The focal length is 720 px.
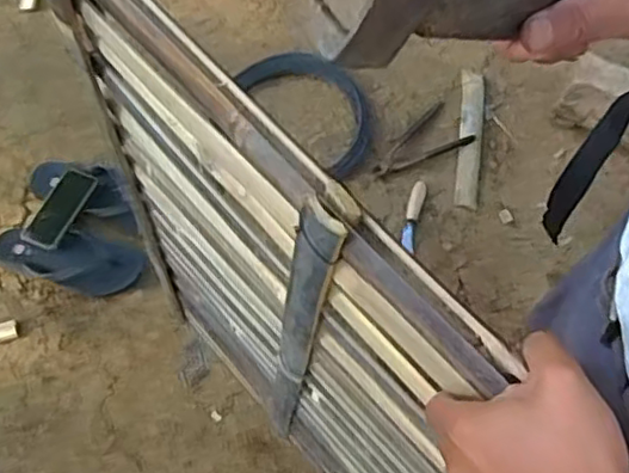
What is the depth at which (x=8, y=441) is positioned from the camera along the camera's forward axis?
1.291 m

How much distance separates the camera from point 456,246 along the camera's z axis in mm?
1386

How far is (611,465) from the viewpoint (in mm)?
335

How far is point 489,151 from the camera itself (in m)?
1.448

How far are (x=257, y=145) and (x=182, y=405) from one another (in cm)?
94.2

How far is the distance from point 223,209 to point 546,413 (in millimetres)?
321

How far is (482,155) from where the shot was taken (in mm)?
1443

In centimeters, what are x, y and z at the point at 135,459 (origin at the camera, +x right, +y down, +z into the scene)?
(-30.8, 38.5, 127.6)

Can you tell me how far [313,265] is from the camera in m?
0.459

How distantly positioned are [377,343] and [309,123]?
1.023m

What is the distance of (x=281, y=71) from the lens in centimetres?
146.8

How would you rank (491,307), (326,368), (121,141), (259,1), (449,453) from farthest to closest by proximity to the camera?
(259,1)
(491,307)
(121,141)
(326,368)
(449,453)

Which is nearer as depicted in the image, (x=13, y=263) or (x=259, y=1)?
(x=13, y=263)

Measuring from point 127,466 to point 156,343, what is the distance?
8.42 inches

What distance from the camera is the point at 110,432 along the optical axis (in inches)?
50.87

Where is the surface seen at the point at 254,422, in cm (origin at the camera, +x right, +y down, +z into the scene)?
(-10.5, 32.8, 129.0)

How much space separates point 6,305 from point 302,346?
3.018 ft

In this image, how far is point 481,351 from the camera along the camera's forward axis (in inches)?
16.02

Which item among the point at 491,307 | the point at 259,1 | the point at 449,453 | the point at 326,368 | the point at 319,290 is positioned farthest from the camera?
the point at 259,1

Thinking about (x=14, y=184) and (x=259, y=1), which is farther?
(x=259, y=1)

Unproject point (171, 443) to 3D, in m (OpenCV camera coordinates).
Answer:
(-0.248, 0.360, 1.279)

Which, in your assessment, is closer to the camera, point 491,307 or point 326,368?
point 326,368

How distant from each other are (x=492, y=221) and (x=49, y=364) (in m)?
0.867
